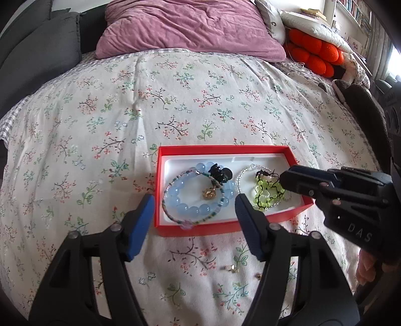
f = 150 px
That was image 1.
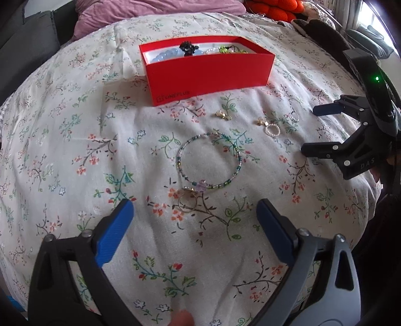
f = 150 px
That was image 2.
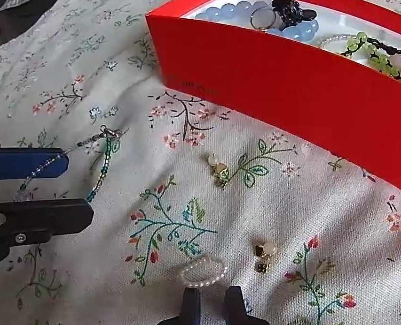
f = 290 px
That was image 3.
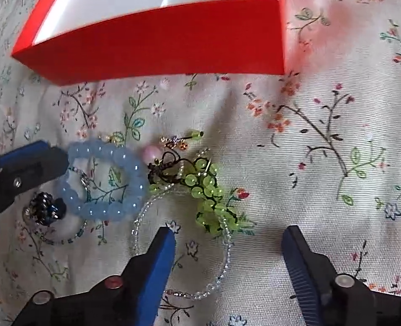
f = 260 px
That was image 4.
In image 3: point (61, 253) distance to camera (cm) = 14
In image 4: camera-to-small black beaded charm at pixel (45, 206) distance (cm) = 16
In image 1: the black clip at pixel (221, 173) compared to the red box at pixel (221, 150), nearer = black clip
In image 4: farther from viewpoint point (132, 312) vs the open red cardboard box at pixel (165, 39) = open red cardboard box at pixel (165, 39)
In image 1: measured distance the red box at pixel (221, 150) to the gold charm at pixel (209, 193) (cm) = 5
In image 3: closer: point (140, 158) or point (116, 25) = point (140, 158)
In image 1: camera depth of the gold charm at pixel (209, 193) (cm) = 16
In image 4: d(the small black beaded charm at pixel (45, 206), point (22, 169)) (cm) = 5
